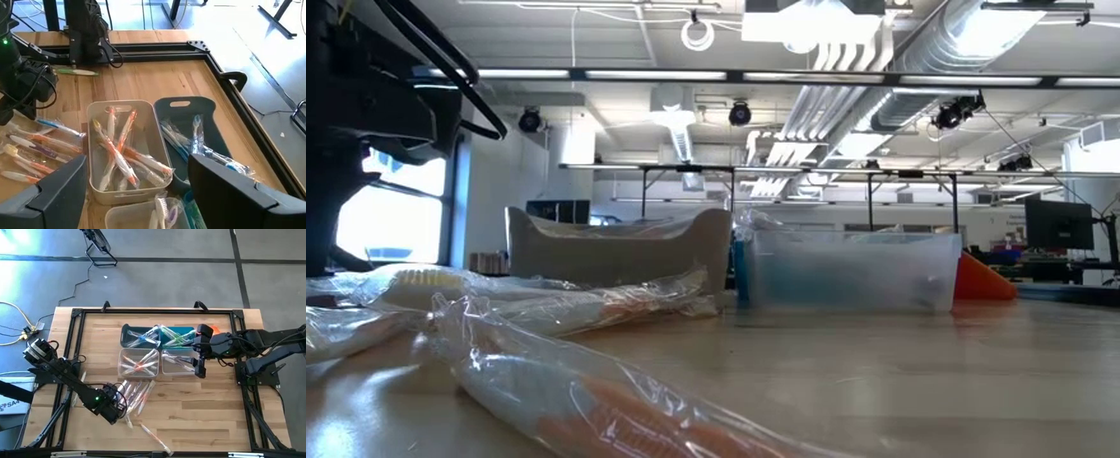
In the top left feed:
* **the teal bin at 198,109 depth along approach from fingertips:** 38.7 cm
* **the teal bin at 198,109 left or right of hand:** right
